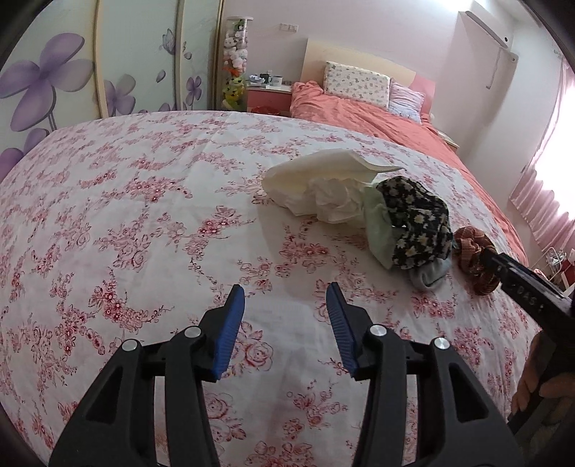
Prompt: What distance separates the surface at (109, 155) from the camera? Use centimetres.
Response: 24.0 centimeters

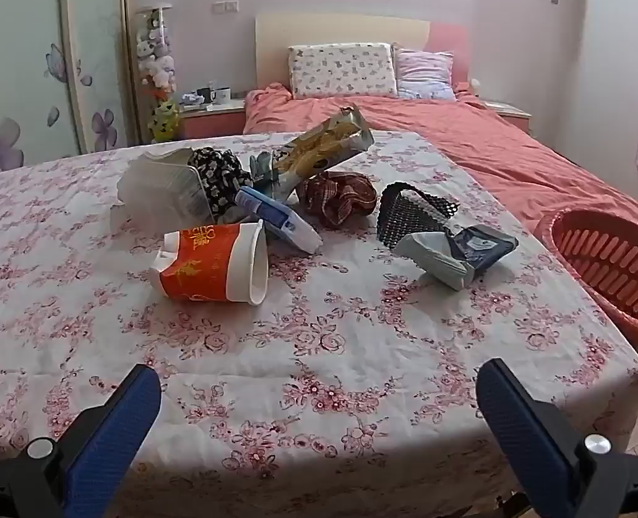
Prompt: What distance separates the surface at (443, 496) from the camera? Use centimetres.
Response: 22.1 centimeters

